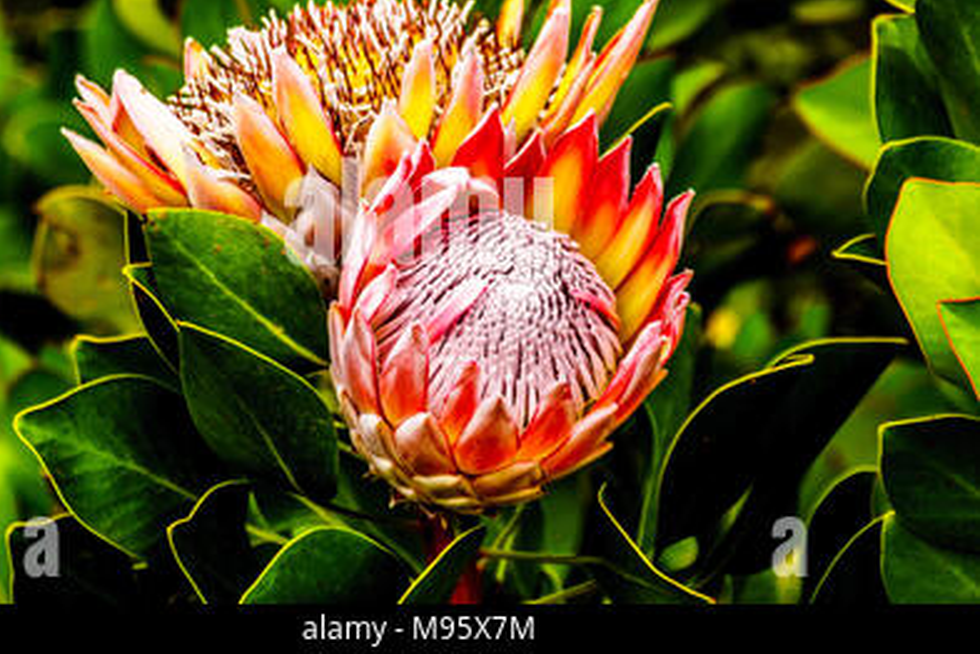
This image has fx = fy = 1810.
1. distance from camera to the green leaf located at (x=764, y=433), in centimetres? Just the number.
56.5
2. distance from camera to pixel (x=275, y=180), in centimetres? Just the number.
54.4
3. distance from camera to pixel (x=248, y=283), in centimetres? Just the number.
54.5
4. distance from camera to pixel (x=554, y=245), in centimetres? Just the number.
53.9
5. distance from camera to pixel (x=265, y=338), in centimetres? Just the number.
55.5
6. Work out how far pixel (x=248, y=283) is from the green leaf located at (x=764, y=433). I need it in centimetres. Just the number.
16.7
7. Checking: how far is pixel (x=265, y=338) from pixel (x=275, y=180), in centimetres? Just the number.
4.9
